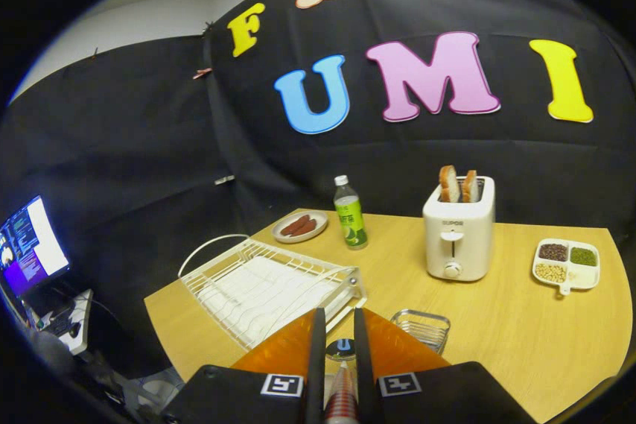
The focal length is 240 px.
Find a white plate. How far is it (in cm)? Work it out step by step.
Position in the image: (318, 214)
Edge pixels: (273, 235), (327, 217)
Apparent size = sqrt((327 - 273)^2 + (235 - 217)^2) = 57 px
True size ≈ 19.8 cm
Distance from the camera = focal length * true size / apparent size = 240 * 19.8 / 57 = 83.4 cm
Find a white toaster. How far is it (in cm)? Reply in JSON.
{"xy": [457, 222], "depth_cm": 35.6}
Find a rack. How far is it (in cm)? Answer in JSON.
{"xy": [262, 284], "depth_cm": 53.4}
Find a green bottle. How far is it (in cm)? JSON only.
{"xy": [345, 200], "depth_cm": 57.0}
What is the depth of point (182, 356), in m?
0.340
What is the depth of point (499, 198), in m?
0.608
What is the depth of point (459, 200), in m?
0.415
